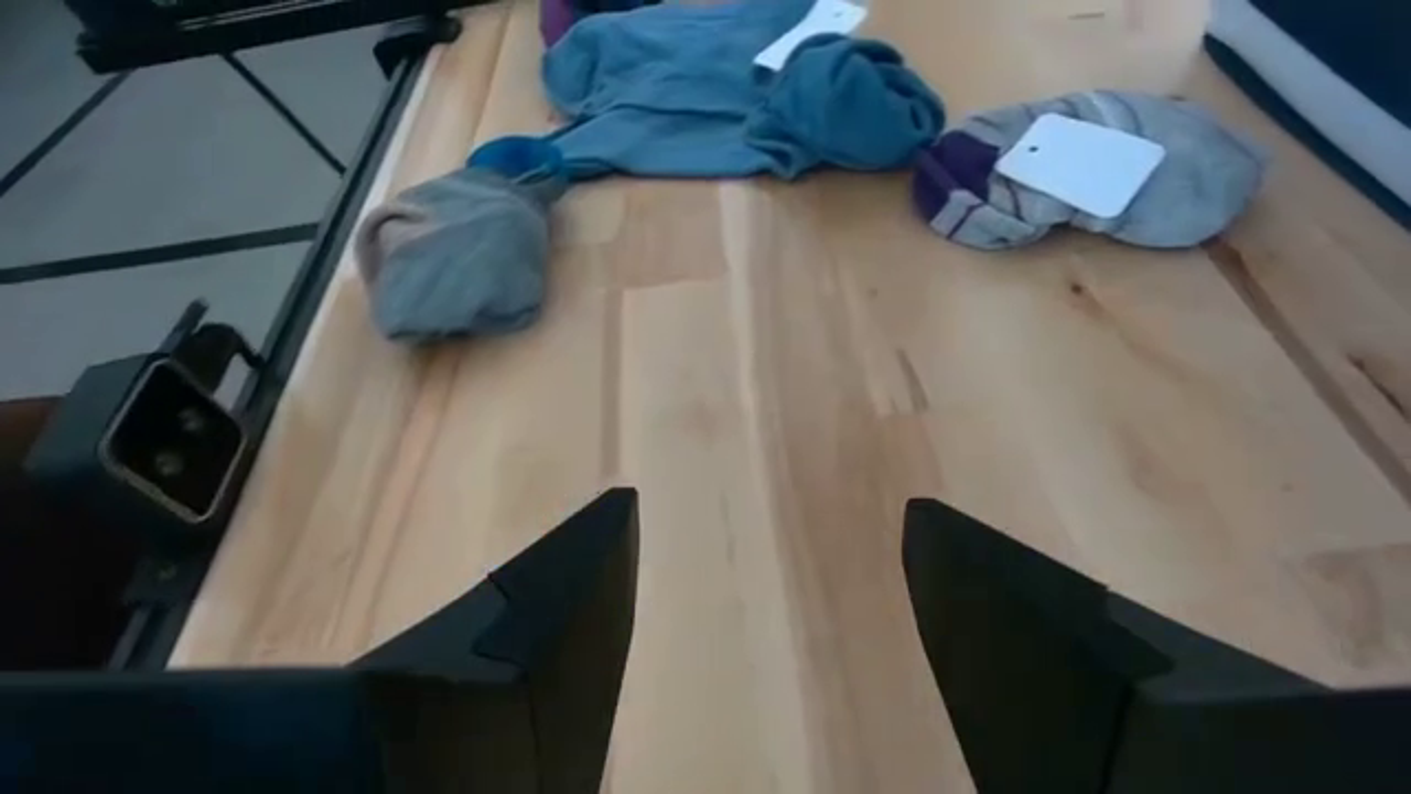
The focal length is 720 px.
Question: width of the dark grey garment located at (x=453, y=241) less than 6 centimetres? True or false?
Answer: false

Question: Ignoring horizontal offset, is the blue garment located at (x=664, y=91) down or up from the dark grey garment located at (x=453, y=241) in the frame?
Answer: up

